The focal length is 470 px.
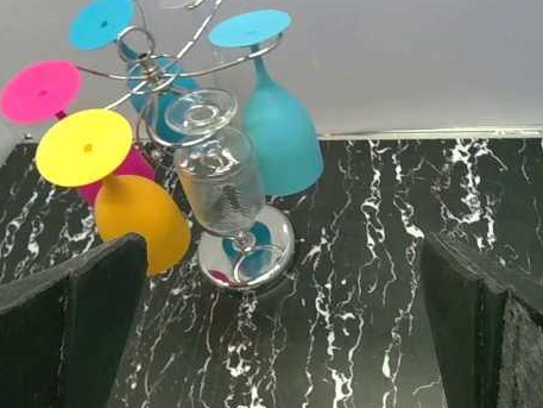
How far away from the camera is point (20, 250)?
0.793m

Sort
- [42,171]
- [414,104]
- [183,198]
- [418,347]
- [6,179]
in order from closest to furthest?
[42,171], [418,347], [414,104], [183,198], [6,179]

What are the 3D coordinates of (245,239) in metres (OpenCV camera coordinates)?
(-0.035, 0.049, 0.654)

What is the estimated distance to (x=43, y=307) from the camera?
92 millimetres

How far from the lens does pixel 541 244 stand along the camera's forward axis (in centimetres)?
57.7

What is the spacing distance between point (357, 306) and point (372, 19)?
0.384m

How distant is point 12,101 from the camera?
434 mm

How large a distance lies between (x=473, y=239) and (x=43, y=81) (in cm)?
52.7

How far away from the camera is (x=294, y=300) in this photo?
621 mm

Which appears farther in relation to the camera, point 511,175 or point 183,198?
point 183,198

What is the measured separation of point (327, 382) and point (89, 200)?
34.6cm

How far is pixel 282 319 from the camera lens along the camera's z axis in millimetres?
609

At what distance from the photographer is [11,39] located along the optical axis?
0.786m

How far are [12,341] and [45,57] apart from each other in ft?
2.748

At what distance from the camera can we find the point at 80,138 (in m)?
0.383

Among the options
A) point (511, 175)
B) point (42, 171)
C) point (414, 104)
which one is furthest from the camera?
point (414, 104)

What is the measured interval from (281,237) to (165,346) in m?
0.208

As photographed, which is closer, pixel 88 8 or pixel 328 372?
pixel 88 8

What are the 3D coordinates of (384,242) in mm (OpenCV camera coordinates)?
(156, 52, 637)

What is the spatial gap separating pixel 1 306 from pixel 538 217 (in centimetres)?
65.5

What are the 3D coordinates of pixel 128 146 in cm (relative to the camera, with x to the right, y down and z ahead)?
(-11.0, -4.4, 37.1)

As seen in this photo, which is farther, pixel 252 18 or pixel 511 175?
pixel 511 175

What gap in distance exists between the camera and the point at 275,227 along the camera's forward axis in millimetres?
669
